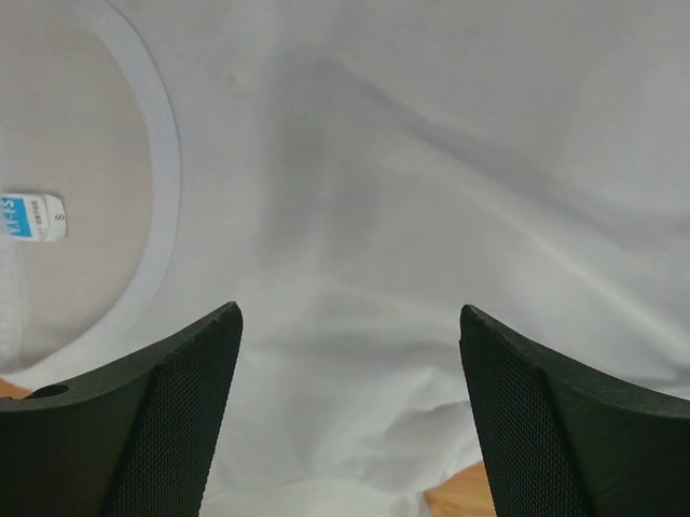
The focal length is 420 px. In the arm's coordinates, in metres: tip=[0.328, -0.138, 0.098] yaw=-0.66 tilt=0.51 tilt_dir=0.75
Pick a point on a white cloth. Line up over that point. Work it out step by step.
White cloth: at (396, 162)
Where the gripper would land: (336, 245)
Gap right in the image: about 0.031 m
Gap up in the image: about 0.045 m
Image right, in the arm's axes = (cos(yaw), sin(yaw)) = (cos(-0.66), sin(-0.66)) = (0.790, -0.613)
Image up, in the arm's axes = (-sin(yaw), cos(yaw)) = (0.613, 0.790)
Move = gap right * image right + gap up * image up = 0.031 * (0.790, -0.613) + 0.045 * (0.613, 0.790) = (0.052, 0.017) m
Goal = tip + move = (0.328, -0.138) + (0.052, 0.017) = (0.380, -0.121) m
Length of the move = sqrt(0.052^2 + 0.017^2) = 0.055 m
Lined up already (within 0.02 m)? 0.055 >= 0.02, so no
